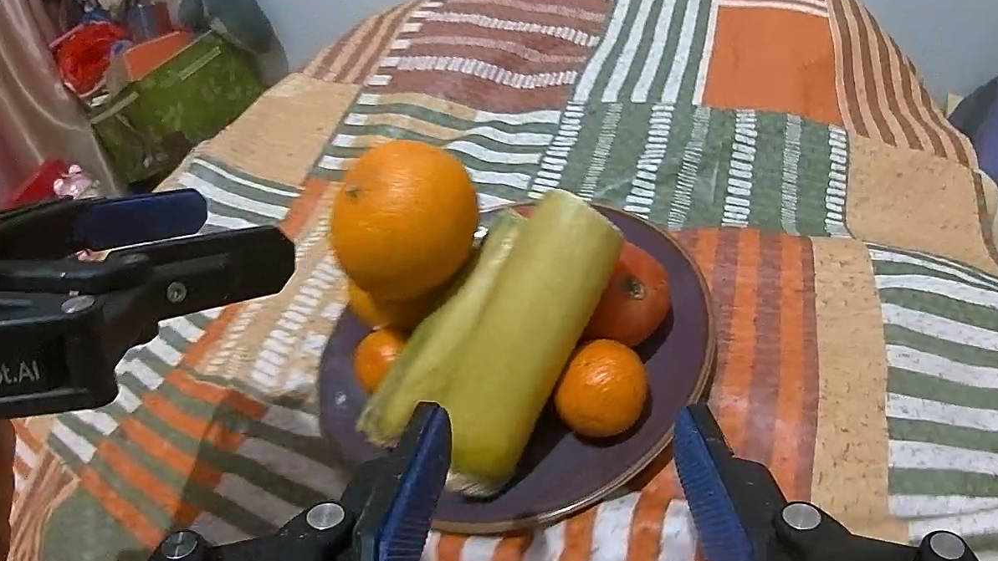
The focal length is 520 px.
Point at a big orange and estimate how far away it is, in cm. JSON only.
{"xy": [404, 211], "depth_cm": 18.3}
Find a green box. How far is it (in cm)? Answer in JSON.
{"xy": [195, 94], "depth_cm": 113.0}
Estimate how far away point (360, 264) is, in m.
0.191
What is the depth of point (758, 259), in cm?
26.1
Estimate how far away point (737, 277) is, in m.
0.256
